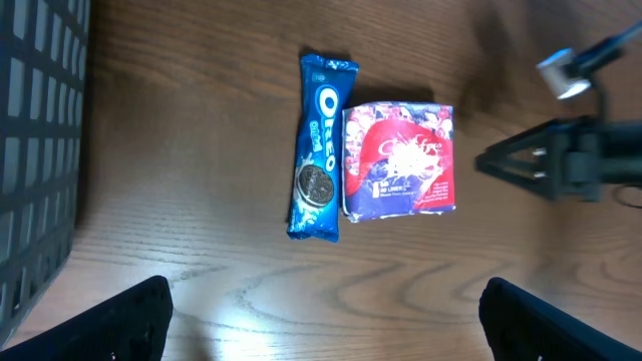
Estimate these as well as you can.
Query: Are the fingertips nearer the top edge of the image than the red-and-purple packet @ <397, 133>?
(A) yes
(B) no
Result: (B) no
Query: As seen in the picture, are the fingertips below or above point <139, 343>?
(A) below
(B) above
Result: (B) above
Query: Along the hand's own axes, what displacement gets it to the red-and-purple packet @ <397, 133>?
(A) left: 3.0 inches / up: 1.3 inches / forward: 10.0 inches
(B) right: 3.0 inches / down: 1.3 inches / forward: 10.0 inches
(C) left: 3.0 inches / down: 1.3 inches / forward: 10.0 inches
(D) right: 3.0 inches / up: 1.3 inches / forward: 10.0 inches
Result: (B) right: 3.0 inches / down: 1.3 inches / forward: 10.0 inches
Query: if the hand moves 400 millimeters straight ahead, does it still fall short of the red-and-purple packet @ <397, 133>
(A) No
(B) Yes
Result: (A) No
